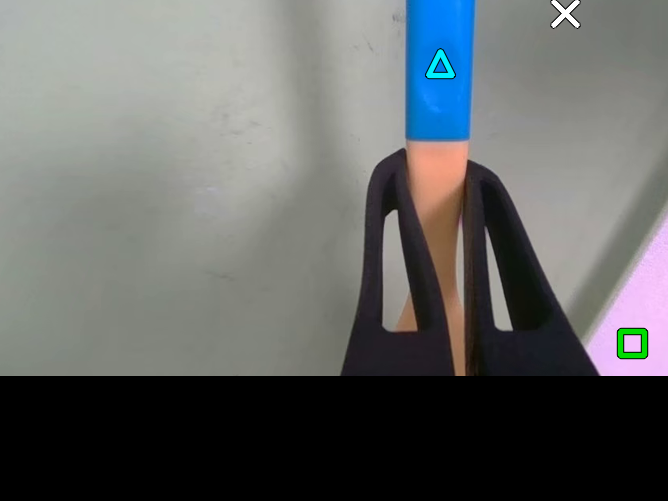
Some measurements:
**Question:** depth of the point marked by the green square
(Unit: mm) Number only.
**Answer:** 174

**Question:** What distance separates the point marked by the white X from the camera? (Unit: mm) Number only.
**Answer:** 168

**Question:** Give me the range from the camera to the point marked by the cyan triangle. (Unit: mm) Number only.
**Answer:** 113

